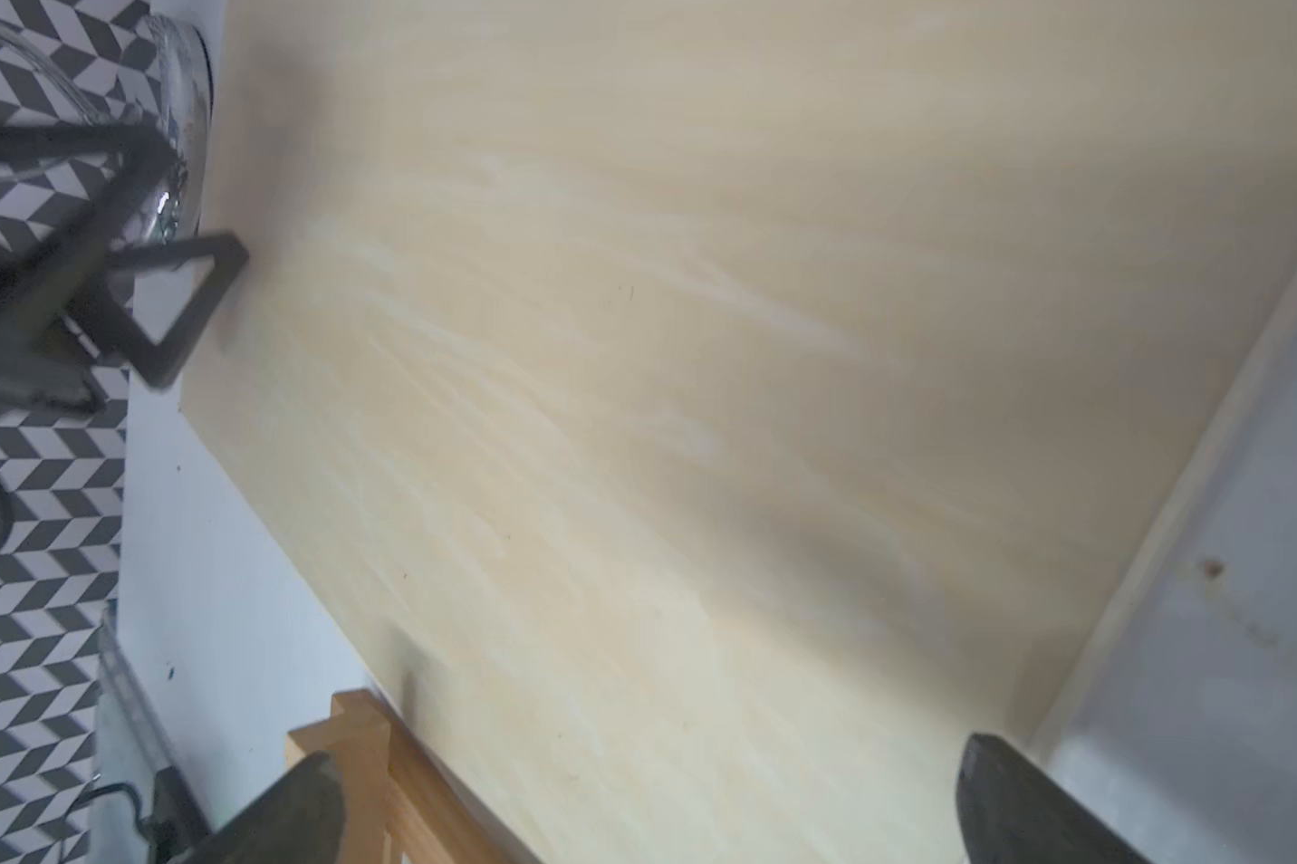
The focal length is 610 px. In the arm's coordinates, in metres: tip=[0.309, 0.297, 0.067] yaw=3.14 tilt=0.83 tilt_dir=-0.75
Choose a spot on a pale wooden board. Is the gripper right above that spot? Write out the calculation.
Pale wooden board: pixel (776, 211)
Spot straight below the gripper: (746, 675)
Error right in the image: about 0.010 m
Error up in the image: about 0.097 m
Image right, in the arm's axes = (cos(yaw), sin(yaw)) = (cos(3.14), sin(3.14)) = (-1.000, 0.002)
Image up, in the arm's axes = (-sin(yaw), cos(yaw)) = (-0.002, -1.000)
Move = error right * image right + error up * image up = 0.010 * (-1.000, 0.002) + 0.097 * (-0.002, -1.000) = (-0.010, -0.097) m
New position = tip + move = (0.309, 0.297) + (-0.010, -0.097) = (0.299, 0.200) m
Distance to move = sqrt((-0.010)^2 + (-0.097)^2) = 0.098 m
Lined up (within 0.02 m)? 0.098 >= 0.02, so no
